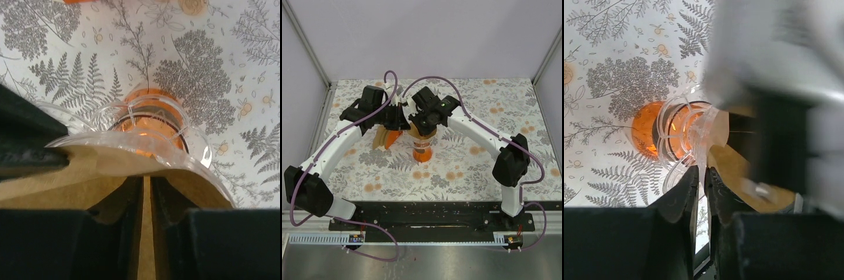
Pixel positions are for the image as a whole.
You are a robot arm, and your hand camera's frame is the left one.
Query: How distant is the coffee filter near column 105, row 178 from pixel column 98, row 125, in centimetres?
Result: 21.0 cm
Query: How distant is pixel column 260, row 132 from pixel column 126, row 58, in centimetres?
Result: 19.7 cm
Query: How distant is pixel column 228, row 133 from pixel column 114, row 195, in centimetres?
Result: 24.2 cm
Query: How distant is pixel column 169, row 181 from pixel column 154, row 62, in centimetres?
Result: 20.5 cm
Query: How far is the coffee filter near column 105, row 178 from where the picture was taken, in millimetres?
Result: 107 mm
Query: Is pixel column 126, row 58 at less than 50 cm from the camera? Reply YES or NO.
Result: YES
